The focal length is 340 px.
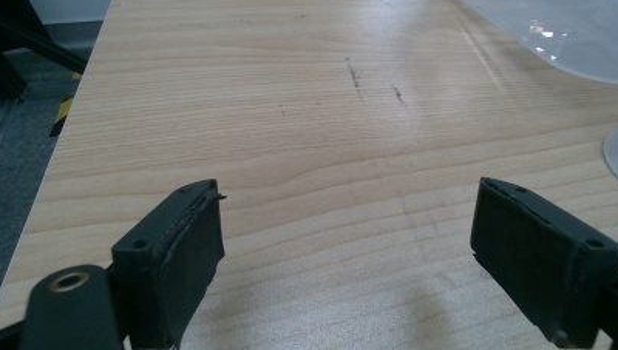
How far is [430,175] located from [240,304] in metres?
0.099

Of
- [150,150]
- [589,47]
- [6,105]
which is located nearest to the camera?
[150,150]

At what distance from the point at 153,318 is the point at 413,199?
11.2cm

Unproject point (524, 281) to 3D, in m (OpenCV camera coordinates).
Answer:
(0.050, 0.025, 0.077)

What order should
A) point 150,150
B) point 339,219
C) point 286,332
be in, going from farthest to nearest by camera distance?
1. point 150,150
2. point 339,219
3. point 286,332

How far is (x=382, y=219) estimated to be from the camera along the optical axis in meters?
0.138

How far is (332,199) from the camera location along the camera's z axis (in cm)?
14.4

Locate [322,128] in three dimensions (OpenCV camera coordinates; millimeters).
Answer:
(7, -24, 171)

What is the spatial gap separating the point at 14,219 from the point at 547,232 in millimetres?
1028

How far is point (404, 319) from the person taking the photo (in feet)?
0.372

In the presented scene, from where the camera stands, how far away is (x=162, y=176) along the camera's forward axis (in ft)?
0.492

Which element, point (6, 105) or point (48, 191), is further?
point (6, 105)

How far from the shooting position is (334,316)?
0.114 m

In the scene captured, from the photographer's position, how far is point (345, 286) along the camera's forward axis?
121 millimetres

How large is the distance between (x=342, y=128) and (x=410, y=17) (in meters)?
0.133

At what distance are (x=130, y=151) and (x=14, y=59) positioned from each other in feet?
4.497

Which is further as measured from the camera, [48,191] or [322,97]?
[322,97]

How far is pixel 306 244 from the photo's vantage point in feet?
0.429

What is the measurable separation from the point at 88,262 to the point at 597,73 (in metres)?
0.277

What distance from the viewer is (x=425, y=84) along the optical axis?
0.197 metres

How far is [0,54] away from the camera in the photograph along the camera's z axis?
3.162 feet

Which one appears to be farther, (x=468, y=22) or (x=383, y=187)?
(x=468, y=22)

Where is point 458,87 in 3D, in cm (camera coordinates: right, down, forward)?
(8.8, -5.2, 19.6)
